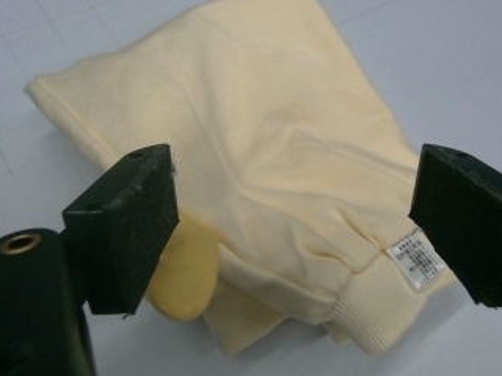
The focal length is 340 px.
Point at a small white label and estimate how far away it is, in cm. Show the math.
Position in the image: (416, 260)
Opposite edges: (402, 240), (432, 280)
Size in pixels = √((432 - 402)² + (280 - 240)²) = 50 px
Real size ≈ 2.0 cm
Distance = focal length × real size / size in pixels = 340 × 2.0 / 50 = 13.6 cm
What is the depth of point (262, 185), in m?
0.155
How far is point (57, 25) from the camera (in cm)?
23.1
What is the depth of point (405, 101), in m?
0.241
